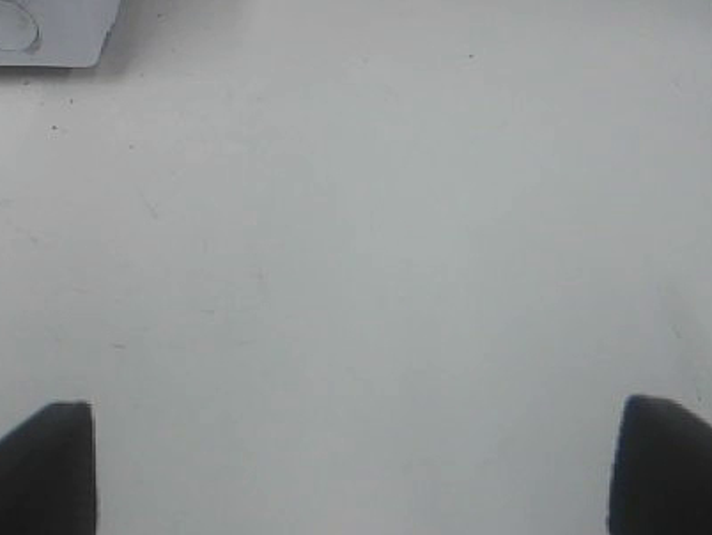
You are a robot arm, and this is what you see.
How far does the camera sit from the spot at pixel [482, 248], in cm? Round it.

About 45 cm.

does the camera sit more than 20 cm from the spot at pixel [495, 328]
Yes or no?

Yes.

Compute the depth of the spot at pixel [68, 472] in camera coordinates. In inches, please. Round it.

About 4 in.

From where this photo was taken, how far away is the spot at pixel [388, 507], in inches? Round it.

About 14 in.

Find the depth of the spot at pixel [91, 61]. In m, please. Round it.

About 0.50 m.

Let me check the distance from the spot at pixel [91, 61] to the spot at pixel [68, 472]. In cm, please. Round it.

About 44 cm.

